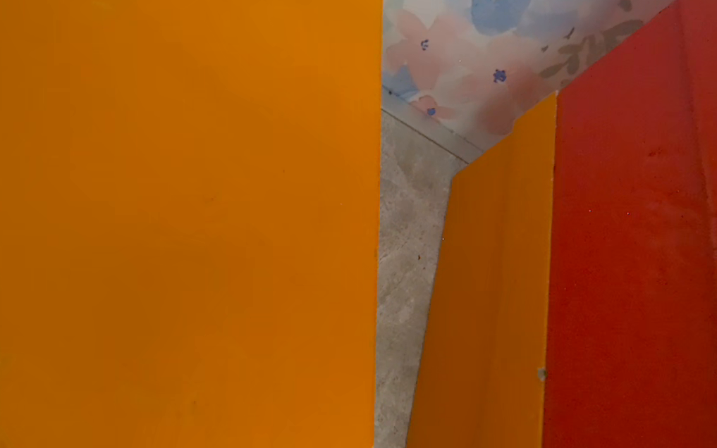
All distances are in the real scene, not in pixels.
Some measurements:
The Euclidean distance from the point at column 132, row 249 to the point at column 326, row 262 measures 6.9 centimeters.
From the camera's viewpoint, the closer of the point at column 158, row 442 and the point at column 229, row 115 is the point at column 158, row 442.
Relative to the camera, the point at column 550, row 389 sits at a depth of 21.3 centimeters.
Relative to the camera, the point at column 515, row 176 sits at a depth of 30.7 centimeters.
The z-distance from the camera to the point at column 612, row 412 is 18.1 centimeters.
